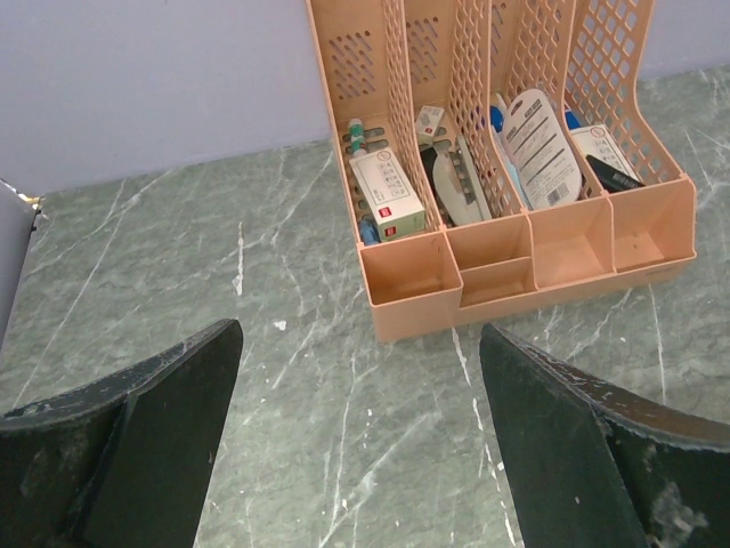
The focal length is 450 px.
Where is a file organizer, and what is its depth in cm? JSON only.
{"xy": [591, 234], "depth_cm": 45.8}
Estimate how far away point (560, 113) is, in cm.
47.2
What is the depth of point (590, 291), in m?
0.456
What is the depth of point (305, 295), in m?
0.501
